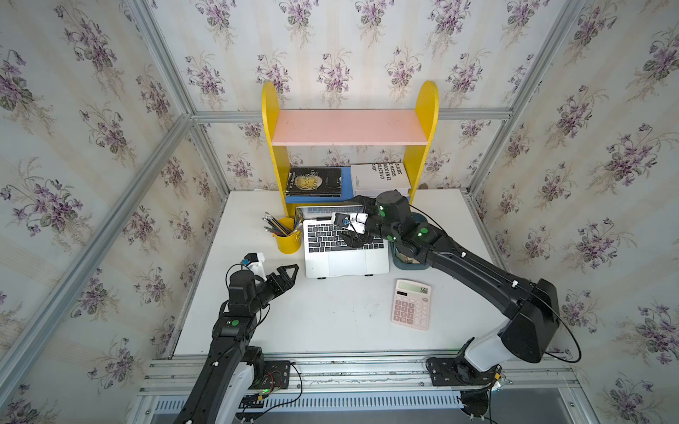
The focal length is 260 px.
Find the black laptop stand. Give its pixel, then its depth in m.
(320, 278), 0.930 m
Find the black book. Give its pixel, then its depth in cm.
(326, 182), 103.6 cm
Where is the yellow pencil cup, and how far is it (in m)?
(290, 243), 0.964 m
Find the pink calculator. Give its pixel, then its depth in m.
(410, 306), 0.859 m
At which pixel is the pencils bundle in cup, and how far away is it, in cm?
(273, 226), 93.8 cm
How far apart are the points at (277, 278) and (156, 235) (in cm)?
42.9
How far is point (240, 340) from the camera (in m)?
0.556
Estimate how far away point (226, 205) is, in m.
1.170
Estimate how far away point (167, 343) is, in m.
0.839
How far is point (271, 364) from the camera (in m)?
0.762
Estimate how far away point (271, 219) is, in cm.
92.5
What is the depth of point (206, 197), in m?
1.106
